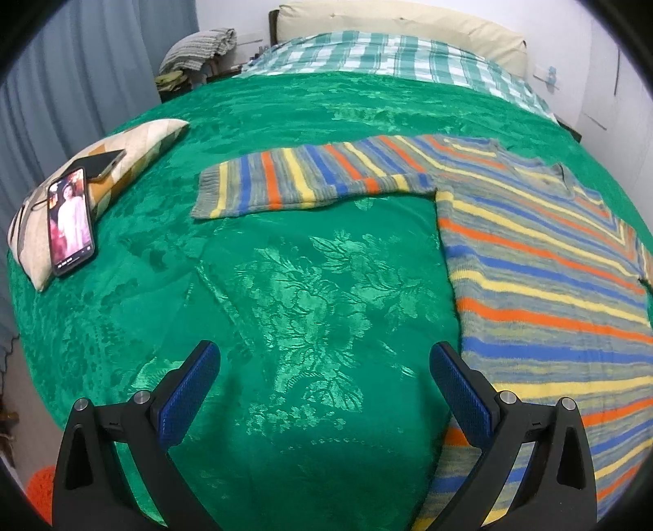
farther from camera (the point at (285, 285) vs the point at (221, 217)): the point at (221, 217)
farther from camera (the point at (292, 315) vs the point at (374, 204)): the point at (374, 204)
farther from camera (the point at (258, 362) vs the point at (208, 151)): the point at (208, 151)
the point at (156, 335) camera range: 14.5 cm
